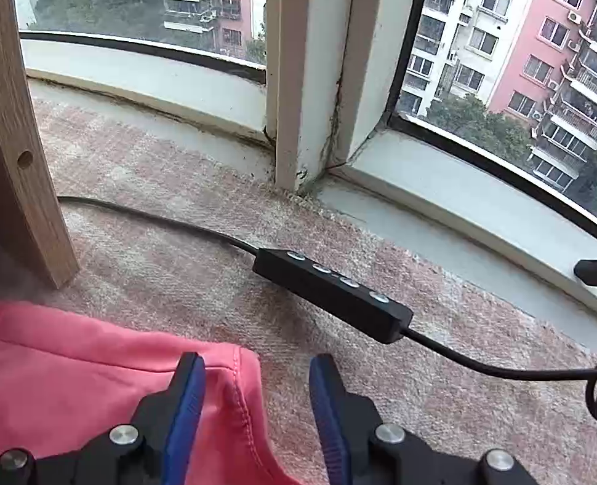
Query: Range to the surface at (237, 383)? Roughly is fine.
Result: 145 mm
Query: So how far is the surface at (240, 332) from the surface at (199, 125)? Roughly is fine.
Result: 143 mm
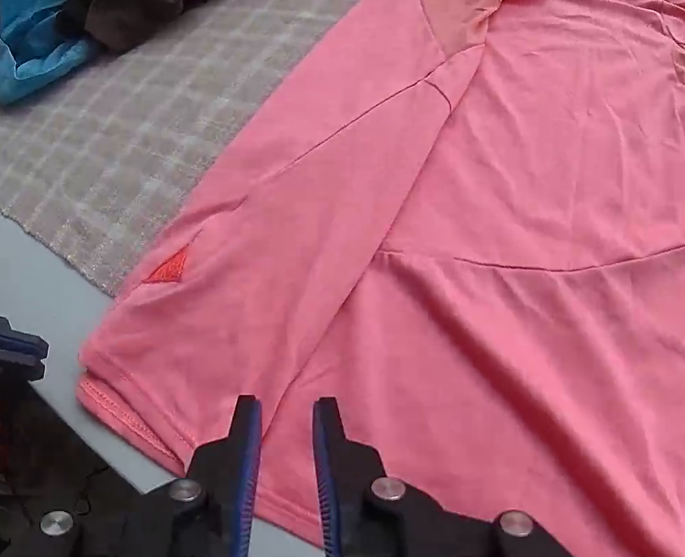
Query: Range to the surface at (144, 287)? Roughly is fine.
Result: 213 mm
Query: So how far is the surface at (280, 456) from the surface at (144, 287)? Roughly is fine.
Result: 116 mm
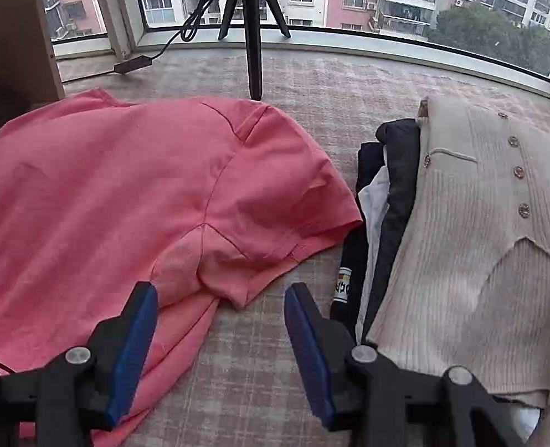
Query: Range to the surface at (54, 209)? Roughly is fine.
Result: 269 mm
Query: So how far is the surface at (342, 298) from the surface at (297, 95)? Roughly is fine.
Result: 302 mm
